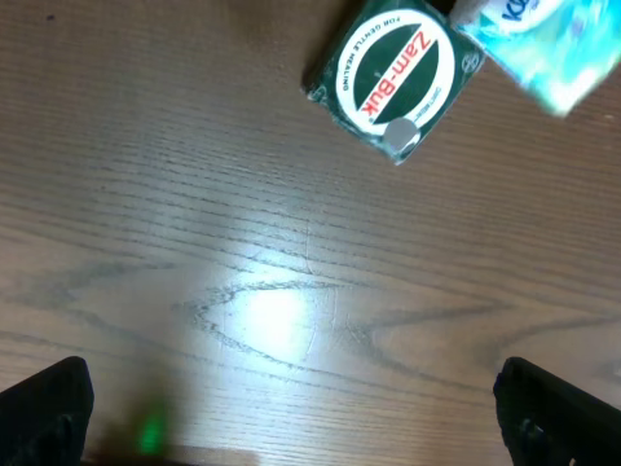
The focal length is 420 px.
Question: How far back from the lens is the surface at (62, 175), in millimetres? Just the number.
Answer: 229

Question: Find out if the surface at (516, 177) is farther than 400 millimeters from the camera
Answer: No

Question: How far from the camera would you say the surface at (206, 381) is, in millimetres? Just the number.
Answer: 302

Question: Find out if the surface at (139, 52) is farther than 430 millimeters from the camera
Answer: No

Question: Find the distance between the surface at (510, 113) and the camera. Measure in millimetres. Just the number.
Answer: 233

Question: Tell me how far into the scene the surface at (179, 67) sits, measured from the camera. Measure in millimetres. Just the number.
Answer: 210

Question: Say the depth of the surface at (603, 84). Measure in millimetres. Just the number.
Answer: 230

